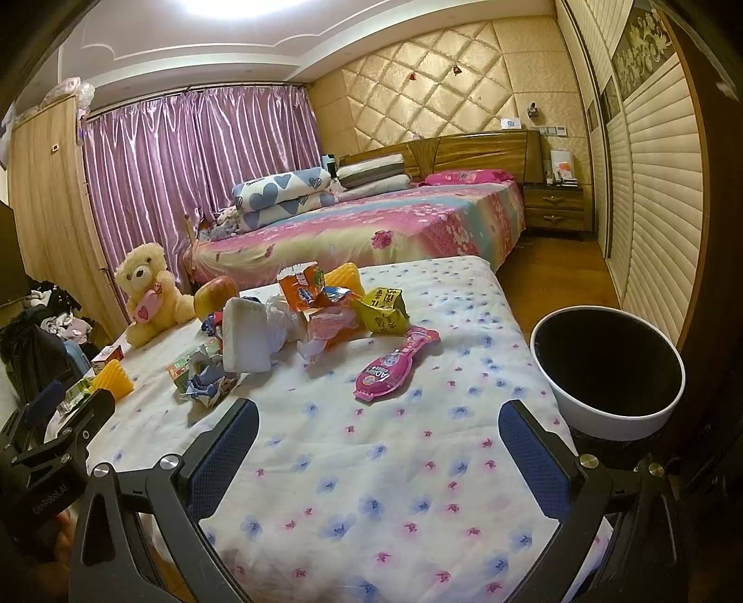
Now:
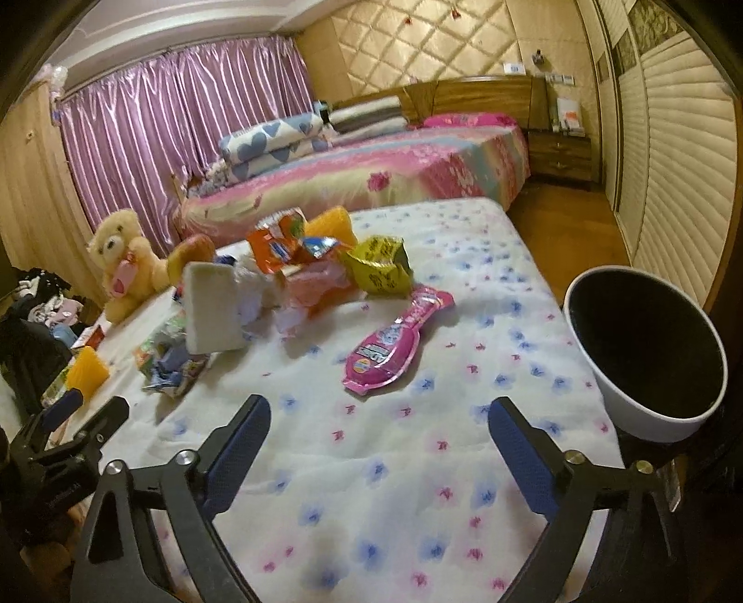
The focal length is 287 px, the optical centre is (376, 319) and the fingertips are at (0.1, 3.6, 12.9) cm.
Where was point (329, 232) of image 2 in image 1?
[342, 283]
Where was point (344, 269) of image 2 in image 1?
[354, 314]
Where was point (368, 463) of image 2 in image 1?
[372, 447]
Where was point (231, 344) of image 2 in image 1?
[261, 366]
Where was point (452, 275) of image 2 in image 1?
[439, 320]
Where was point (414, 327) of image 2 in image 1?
[409, 355]
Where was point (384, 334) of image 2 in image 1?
[386, 359]
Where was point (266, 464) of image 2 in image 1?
[291, 451]
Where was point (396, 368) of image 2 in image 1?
[395, 382]
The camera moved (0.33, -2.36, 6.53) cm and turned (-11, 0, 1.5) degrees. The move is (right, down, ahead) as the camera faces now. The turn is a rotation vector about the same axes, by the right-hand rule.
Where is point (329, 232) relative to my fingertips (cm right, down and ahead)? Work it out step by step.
In image 1: (342, 283)
Lens distortion: too large to triangulate
Depth by eye ~ 28.9 cm
Right of the camera ~ -5.0 cm
Down from the camera ~ -9.1 cm
Offset = (right, down, depth) - fingertips = (-5.0, -9.1, 28.9) - (0.1, 3.6, 12.9) = (-5.1, -12.7, 16.0) cm
Would closing now pinch that exact spot? no
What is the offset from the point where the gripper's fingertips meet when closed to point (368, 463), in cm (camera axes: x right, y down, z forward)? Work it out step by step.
In image 1: (372, 447)
Lens distortion: small
With the camera's turn undone = (372, 447) rotated by (11, 0, -1.5) degrees = (375, 386)
Shift in y = 386 - 463 = -77 px
Pixels from centre = 386 - 319 = 67 px
Depth = (focal length * move down - pixels from centre * move ahead) / shift = (287 * (-2.36) - 67 * 6.53) / (-77) = (-677.32 - 437.51) / (-77) = -1114.83 / (-77) = 14.5 cm
Right of the camera ~ -0.4 cm
Down from the camera ~ 8.0 cm
Offset = (right, down, depth) - fingertips = (-0.4, 8.0, 14.5) - (0.1, 3.6, 12.9) = (-0.5, 4.4, 1.6) cm
Would closing now pinch that exact spot? no
